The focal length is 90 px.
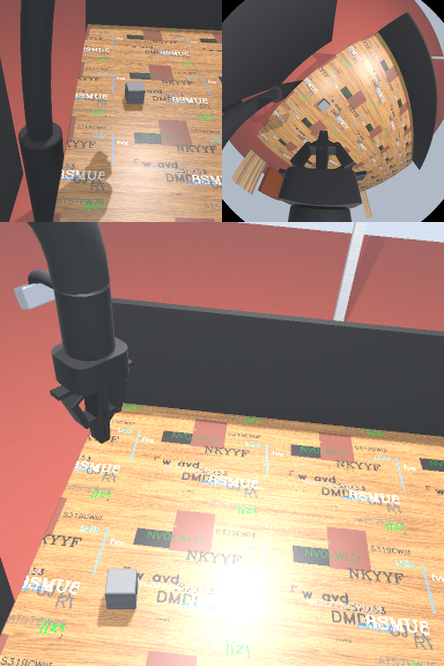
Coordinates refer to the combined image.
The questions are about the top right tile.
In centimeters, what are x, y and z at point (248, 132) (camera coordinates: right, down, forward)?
(-220.8, 55.6, 150.6)

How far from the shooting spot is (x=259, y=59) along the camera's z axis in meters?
0.363

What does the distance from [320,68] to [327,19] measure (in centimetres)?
55.7

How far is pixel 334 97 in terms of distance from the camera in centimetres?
41.6

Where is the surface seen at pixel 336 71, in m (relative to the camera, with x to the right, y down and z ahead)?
(0.017, -0.181, 0.371)

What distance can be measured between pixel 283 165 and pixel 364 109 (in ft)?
9.063

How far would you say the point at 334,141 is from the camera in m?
0.518

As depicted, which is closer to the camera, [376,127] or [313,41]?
[376,127]

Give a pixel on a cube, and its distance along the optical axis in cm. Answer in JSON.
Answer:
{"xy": [324, 105], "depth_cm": 38.5}

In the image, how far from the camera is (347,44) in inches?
40.57

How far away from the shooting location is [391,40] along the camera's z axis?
292 millimetres

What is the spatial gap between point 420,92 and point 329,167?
854mm

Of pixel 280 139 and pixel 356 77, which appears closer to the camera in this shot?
pixel 356 77

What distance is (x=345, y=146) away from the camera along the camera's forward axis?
0.541 m

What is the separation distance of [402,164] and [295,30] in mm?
1871

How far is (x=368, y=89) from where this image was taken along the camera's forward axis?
16.12 inches

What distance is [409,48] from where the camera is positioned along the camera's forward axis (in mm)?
226
